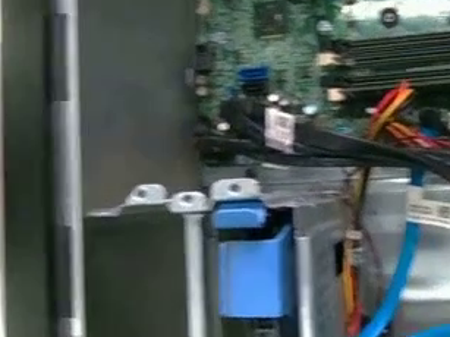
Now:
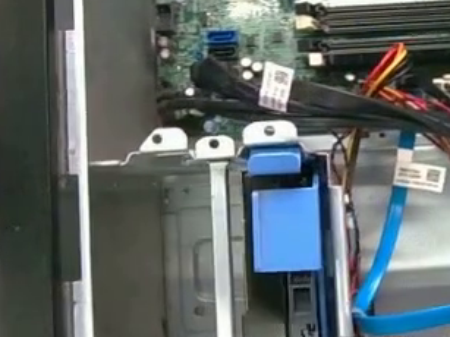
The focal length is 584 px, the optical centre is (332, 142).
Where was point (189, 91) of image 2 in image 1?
[222, 126]
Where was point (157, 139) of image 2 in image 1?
[142, 194]
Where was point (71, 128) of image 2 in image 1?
[67, 185]
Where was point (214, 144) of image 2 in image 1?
[188, 199]
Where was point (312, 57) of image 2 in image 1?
[332, 93]
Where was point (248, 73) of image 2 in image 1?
[276, 108]
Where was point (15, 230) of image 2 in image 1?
[20, 274]
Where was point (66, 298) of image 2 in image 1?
[61, 332]
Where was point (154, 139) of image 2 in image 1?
[139, 194]
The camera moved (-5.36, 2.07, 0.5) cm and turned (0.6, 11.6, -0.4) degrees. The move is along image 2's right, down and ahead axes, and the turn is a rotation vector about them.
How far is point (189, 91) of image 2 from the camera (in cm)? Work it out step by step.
In image 1: (222, 126)
Lens distortion: small
Without the rotation = (222, 126) rotated by (-0.6, -11.6, 0.4) degrees = (93, 130)
Parallax in x = 93 - 189 = -96 px
Pixels from centre = 93 - 332 = -239 px
Depth = (focal length * move right - pixels from centre * move ahead) / parallax = (584 * (-5.36) - (-239) * 0.5) / (-96) = (-3130.24 - (-119.5)) / (-96) = -3010.74 / (-96) = 31.4 cm
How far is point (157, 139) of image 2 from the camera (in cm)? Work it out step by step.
In image 1: (142, 194)
Lens distortion: small
Without the rotation = (142, 194) rotated by (-0.6, -11.6, 0.4) degrees = (-1, 203)
Parallax in x = -1 - 157 = -158 px
Pixels from centre = -1 - 332 = -333 px
Depth = (focal length * move right - pixels from centre * move ahead) / parallax = (584 * (-5.36) - (-333) * 0.5) / (-158) = (-3130.24 - (-166.5)) / (-158) = -2963.74 / (-158) = 18.8 cm
